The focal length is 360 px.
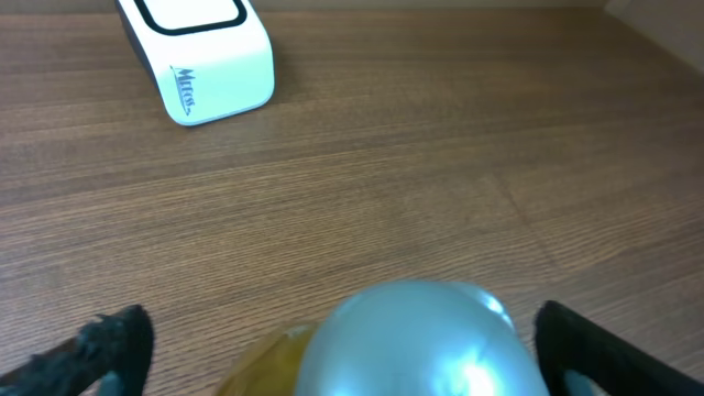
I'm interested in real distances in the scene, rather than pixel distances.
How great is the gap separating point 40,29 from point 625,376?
468 millimetres

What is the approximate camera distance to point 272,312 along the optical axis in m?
0.20

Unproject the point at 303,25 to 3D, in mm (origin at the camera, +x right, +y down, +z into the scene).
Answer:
(-58, -200, 411)

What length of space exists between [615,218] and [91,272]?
38.8cm

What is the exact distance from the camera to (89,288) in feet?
0.64

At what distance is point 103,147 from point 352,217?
187mm

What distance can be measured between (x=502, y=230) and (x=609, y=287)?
8.5cm

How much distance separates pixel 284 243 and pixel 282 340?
62 mm

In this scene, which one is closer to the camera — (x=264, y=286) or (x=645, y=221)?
(x=264, y=286)

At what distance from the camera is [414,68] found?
395 mm

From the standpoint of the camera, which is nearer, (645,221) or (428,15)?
(645,221)

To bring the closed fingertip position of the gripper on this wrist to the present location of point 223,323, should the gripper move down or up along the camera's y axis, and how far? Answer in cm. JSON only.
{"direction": "down", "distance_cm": 3.5}

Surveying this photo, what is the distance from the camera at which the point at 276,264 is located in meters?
0.22

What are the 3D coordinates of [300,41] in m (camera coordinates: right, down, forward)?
(-0.058, -0.173, 0.390)

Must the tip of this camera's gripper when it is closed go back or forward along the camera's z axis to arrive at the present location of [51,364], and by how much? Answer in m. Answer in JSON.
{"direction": "back", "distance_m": 0.036}

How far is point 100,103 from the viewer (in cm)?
28.2

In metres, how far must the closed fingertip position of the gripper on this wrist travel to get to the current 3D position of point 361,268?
0.14

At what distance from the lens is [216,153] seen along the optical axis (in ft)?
0.89

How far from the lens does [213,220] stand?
0.23 meters

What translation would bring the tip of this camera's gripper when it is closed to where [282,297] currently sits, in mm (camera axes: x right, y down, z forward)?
(-41, 25, 116)

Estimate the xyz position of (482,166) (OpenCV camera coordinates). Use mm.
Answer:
(113, -28, 314)

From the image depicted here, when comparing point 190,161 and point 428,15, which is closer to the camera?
point 190,161

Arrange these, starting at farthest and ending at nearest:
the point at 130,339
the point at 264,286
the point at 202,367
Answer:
the point at 264,286, the point at 202,367, the point at 130,339

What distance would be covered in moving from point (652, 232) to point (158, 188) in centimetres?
39.4

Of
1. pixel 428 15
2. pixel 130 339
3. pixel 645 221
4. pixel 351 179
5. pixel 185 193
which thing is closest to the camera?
pixel 130 339

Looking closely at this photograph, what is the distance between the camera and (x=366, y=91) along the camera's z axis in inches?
13.85

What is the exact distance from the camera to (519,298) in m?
0.24
